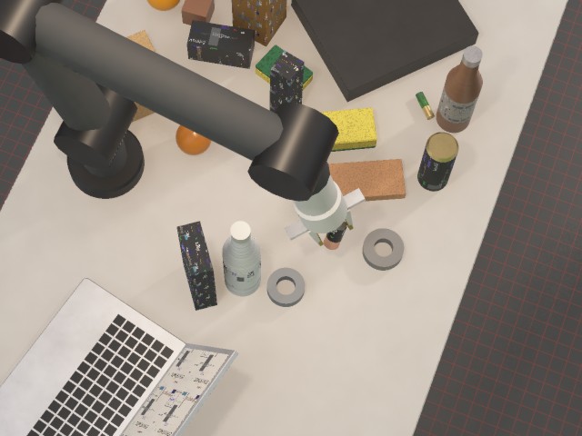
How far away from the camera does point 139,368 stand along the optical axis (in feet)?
6.818

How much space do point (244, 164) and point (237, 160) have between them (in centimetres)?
1.4

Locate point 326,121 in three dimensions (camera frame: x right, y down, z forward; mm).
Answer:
(49, -136, 1827)

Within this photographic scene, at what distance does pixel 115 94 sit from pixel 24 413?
0.524m

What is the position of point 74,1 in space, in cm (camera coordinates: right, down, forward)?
(-52.3, -52.3, 313.5)

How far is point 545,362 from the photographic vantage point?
9.305ft

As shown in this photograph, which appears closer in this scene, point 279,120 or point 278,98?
point 279,120

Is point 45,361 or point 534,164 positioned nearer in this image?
point 45,361

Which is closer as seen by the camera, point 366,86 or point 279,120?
point 279,120

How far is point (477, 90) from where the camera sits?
2.122 m

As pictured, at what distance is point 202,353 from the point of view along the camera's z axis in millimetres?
2013

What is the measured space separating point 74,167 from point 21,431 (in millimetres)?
445

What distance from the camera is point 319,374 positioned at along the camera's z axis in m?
2.094

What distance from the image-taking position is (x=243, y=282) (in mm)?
2071

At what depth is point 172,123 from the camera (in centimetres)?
224.8

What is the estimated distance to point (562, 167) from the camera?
9.855 ft

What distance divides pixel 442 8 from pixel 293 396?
73.7 cm
